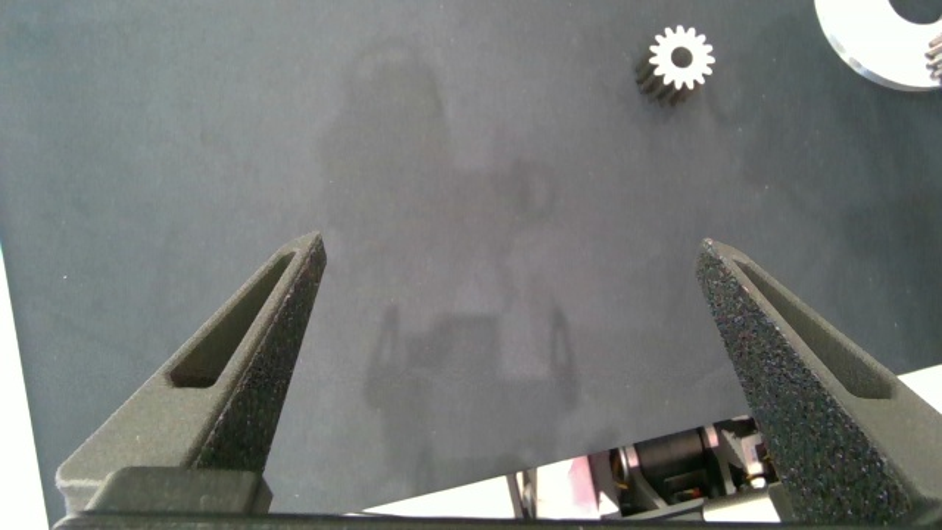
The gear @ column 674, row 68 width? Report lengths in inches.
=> 1.6 inches wide.
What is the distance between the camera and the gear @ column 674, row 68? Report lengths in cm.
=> I'd estimate 30.5 centimetres.
